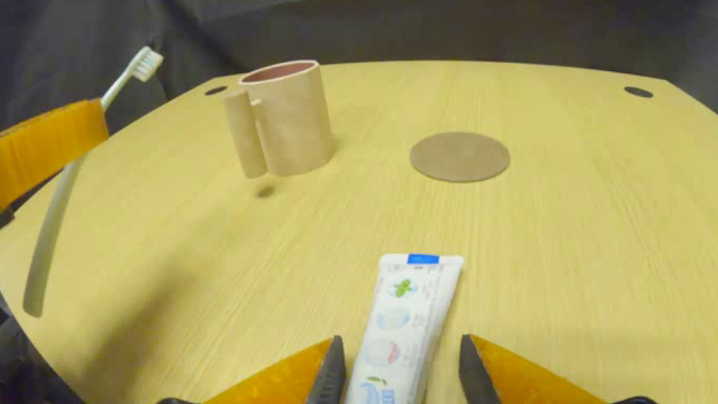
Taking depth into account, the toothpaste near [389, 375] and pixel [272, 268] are 127 millimetres apart.
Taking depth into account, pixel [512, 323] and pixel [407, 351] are 65 millimetres apart.
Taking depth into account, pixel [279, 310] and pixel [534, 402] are 160 millimetres apart.
